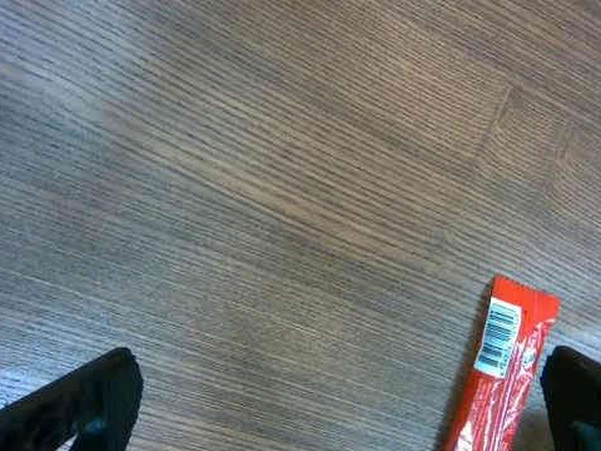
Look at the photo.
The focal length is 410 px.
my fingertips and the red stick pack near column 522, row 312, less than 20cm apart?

Yep.

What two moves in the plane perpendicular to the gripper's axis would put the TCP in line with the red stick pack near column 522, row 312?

Right by 8.1cm / down by 4.3cm.

